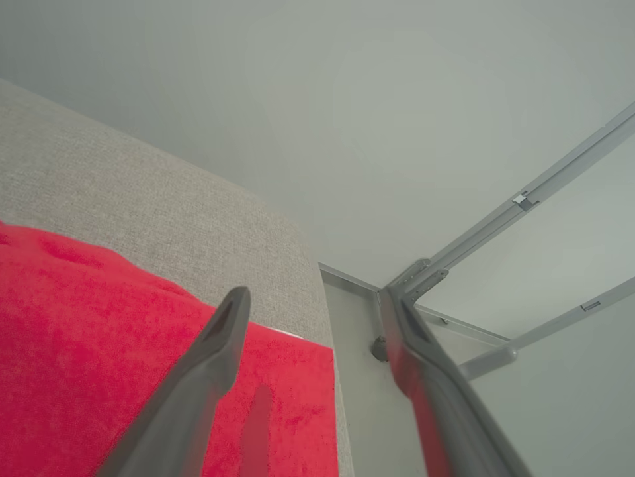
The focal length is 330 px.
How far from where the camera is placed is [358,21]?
1.631 feet

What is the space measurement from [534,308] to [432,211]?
1.946 feet

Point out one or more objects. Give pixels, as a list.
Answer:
- garment (17, 331)

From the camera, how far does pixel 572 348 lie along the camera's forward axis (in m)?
0.659

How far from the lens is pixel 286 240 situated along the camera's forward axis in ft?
1.133

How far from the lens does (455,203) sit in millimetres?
745

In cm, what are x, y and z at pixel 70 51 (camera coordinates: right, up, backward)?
(-36.6, 27.7, -48.2)

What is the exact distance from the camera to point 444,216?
768 millimetres

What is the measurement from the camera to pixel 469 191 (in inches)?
28.51

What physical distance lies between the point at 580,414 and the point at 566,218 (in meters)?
0.431

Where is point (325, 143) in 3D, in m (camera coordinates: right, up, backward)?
(0.013, 0.175, -0.623)

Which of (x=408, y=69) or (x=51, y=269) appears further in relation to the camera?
(x=408, y=69)

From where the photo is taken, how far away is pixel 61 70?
1.634ft

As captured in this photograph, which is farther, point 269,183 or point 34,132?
point 269,183

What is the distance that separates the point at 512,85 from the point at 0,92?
0.677 metres

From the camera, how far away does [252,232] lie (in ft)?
1.036

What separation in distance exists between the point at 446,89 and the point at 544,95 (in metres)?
0.181

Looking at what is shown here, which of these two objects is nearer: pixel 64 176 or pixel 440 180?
pixel 64 176
